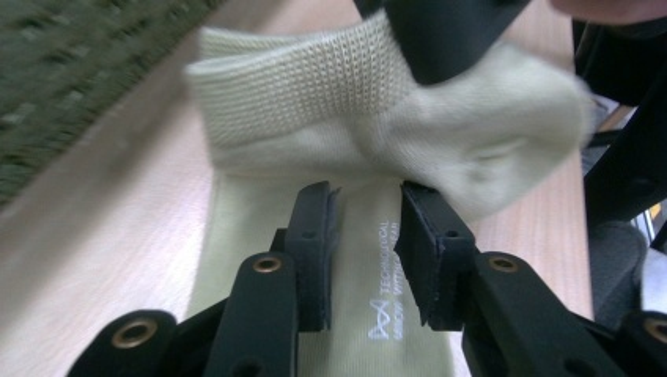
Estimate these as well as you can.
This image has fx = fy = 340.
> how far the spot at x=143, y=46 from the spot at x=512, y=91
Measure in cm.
Somewhere around 13.1 cm.
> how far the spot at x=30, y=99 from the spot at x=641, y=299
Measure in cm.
Somewhere around 29.8 cm.
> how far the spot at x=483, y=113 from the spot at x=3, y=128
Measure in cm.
Somewhere around 12.8 cm.
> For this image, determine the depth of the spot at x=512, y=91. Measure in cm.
The depth is 7.8 cm.
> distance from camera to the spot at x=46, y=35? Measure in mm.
Roughly 95 mm.
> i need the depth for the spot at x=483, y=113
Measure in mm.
That's 80 mm.
